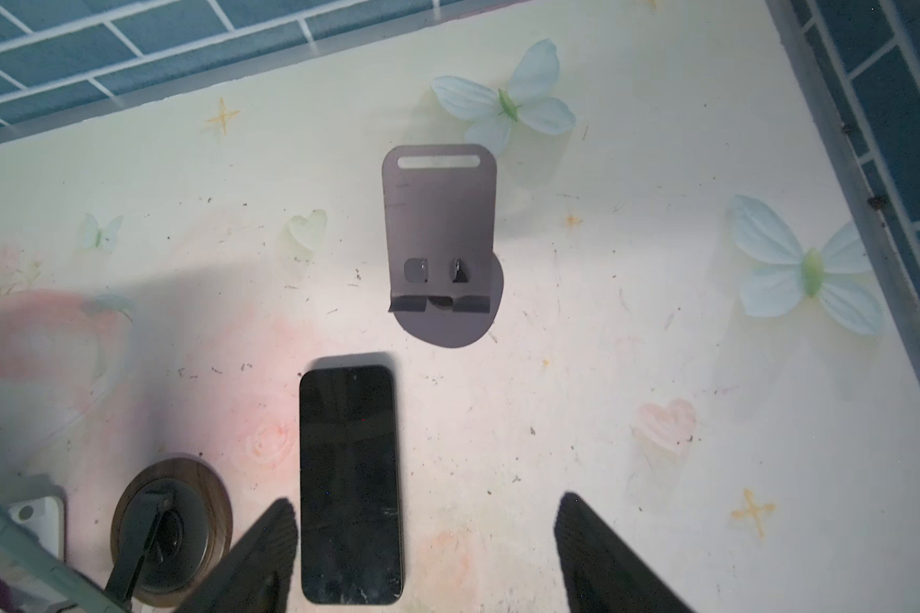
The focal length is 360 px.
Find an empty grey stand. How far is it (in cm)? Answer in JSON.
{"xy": [440, 226], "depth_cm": 19.8}
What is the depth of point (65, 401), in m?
0.299
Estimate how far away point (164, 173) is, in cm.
32.8
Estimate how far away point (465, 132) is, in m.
0.299
